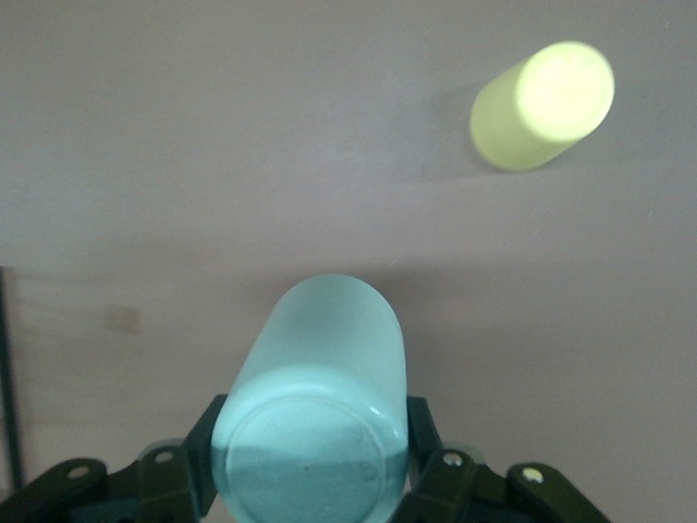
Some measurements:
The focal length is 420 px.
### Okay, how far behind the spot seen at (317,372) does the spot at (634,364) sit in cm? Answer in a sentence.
From the camera, the spot at (634,364) is more distant than the spot seen at (317,372) by 22.7 centimetres.

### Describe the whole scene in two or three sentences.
A light blue, cup-shaped object sits between the black jaws of a gripper at the bottom of the view. A pale yellow-green one of a similar shape is further off at the upper right, with its end brightly lit. Both are against a plain grey surface with soft shadows and faint reflections.

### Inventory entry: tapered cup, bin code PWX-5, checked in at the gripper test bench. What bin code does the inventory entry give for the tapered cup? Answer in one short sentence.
The bin code is PWX-5.

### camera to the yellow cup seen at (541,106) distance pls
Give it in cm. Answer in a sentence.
From the viewpoint of this photo, the yellow cup seen at (541,106) is 24.9 centimetres away.

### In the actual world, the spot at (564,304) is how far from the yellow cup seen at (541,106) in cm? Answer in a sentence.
The distance separating the spot at (564,304) and the yellow cup seen at (541,106) is roughly 16.7 centimetres.

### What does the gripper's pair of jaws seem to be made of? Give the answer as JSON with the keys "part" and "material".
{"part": "gripper jaws", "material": "black plastic or dark-coated metal, with metal screws"}

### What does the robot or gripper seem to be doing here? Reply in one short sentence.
It seems to be grasping or holding a light blue cup-like object between its jaws.

